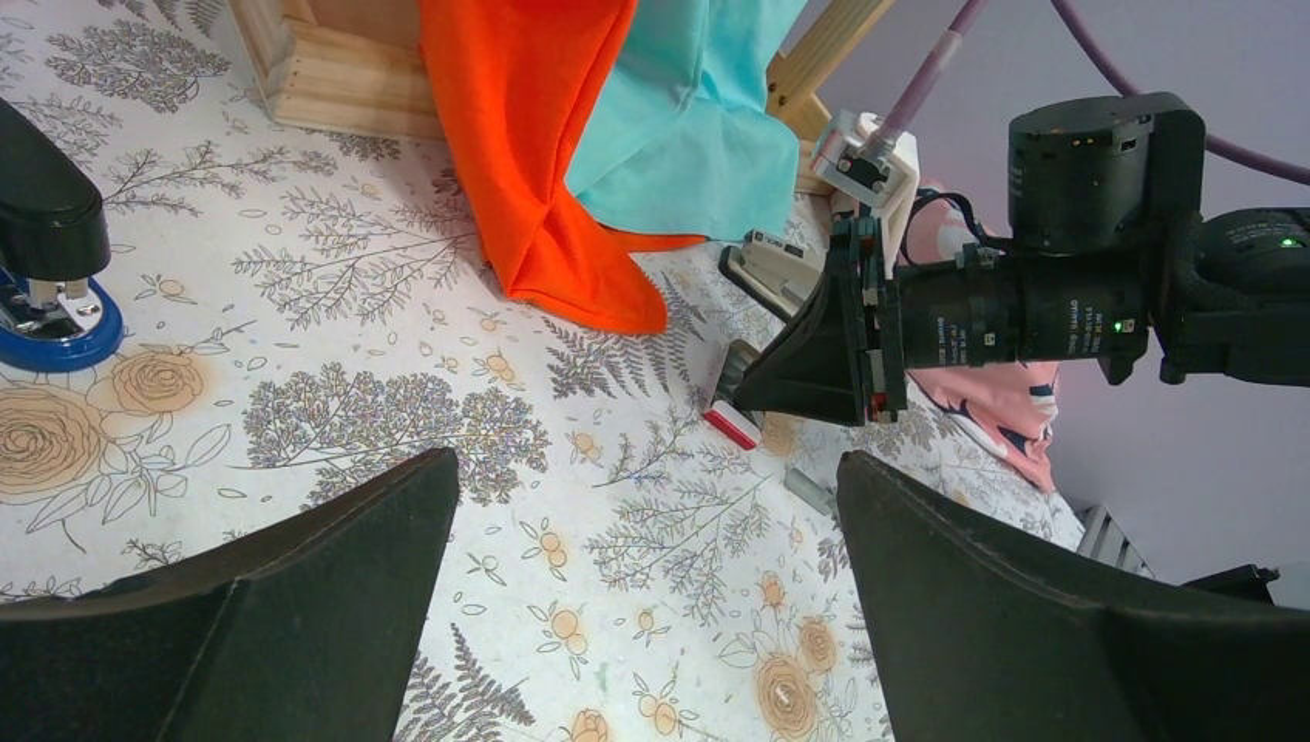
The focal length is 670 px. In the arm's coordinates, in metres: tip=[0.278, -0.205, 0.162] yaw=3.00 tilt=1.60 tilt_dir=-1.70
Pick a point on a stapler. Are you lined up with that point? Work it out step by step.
Stapler: at (61, 317)
Where the gripper would land if lowered vertically: (419, 659)
Gap right in the picture ≈ -0.150 m
Gap up in the picture ≈ 0.079 m
Picture right, in the arm's axes = (cos(yaw), sin(yaw)) = (cos(3.00), sin(3.00)) = (-0.990, 0.141)
Picture up, in the arm's axes = (-sin(yaw), cos(yaw)) = (-0.141, -0.990)
Move = gap right · picture right + gap up · picture up = -0.150 · (-0.990, 0.141) + 0.079 · (-0.141, -0.990) = (0.137, -0.099) m
New position = tip + move = (0.278, -0.205) + (0.137, -0.099) = (0.415, -0.304) m
Length of the move = √(0.137² + (-0.099)²) = 0.169 m
Lined up (within 0.02 m)? 0.169 ≥ 0.02, so no
